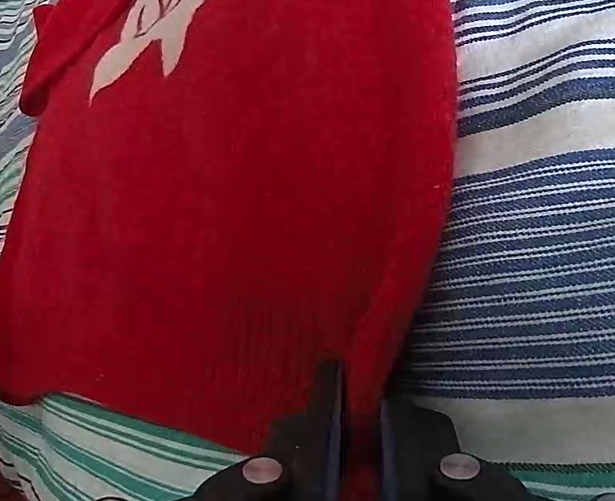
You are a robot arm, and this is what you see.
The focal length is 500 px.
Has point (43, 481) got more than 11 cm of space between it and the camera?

Yes.

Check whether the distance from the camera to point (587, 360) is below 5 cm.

No.

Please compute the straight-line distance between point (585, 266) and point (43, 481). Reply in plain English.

Going straight from point (585, 266) to point (43, 481) covers 26.7 cm.

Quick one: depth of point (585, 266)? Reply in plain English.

Relative to the camera, point (585, 266) sits at a depth of 9.0 cm.

